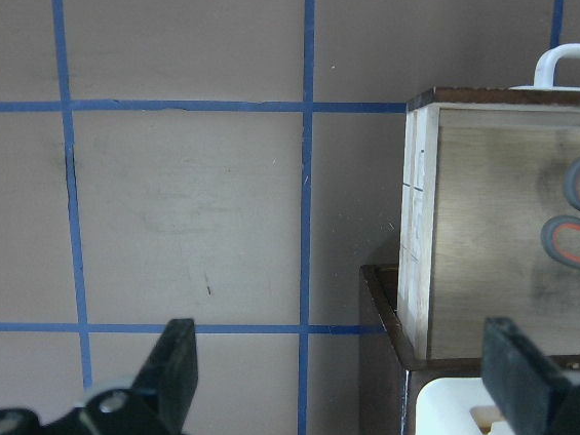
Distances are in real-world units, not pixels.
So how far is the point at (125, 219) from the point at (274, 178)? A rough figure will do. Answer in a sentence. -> A straight line from the point at (125, 219) to the point at (274, 178) would be 160 millimeters long.
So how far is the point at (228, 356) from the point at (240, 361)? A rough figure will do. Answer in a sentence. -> A straight line from the point at (228, 356) to the point at (240, 361) would be 15 millimeters long.
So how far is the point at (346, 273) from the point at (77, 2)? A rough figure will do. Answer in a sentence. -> A straight line from the point at (346, 273) to the point at (77, 2) would be 376 millimeters long.
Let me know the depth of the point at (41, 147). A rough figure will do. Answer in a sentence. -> The distance from the camera to the point at (41, 147) is 488 millimeters.
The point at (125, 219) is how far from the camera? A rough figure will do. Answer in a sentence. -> In camera coordinates, the point at (125, 219) has a depth of 502 millimeters.
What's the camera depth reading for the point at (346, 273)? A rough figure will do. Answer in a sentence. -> The camera is separated from the point at (346, 273) by 509 millimeters.
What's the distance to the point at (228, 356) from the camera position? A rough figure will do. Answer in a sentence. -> The camera is separated from the point at (228, 356) by 532 millimeters.
